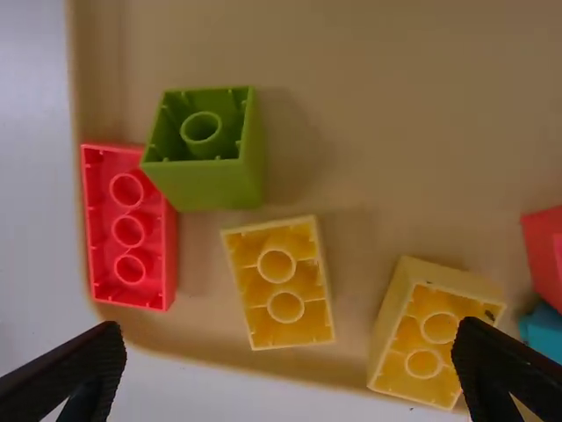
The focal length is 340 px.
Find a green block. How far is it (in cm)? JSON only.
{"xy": [202, 127], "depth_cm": 11.6}
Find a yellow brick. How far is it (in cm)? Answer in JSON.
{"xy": [430, 296], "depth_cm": 12.1}
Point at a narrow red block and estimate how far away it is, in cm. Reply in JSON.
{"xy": [132, 223], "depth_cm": 13.8}
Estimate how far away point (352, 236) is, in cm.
13.6
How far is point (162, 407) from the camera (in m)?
0.174
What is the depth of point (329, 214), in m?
0.135
